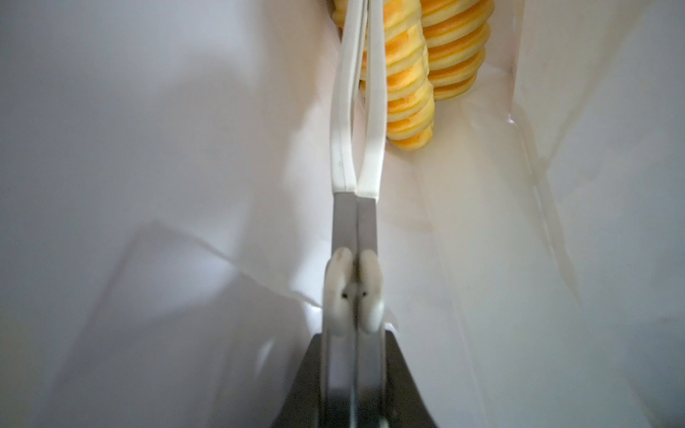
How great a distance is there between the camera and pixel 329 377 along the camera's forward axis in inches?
2.63

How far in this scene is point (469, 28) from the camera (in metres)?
0.191

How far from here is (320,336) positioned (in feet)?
0.292

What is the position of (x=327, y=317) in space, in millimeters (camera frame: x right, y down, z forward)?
(-5, 28, 69)

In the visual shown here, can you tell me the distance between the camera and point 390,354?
8.3cm

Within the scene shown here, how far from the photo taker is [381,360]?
0.071 meters

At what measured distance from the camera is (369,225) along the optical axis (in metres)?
0.084

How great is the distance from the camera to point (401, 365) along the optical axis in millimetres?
79

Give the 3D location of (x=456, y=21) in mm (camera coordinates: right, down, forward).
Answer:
(86, -139, 188)

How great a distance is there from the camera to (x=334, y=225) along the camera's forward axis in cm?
8.1

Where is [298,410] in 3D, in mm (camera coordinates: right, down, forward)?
(-13, 48, 62)

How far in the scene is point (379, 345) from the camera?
0.072 metres
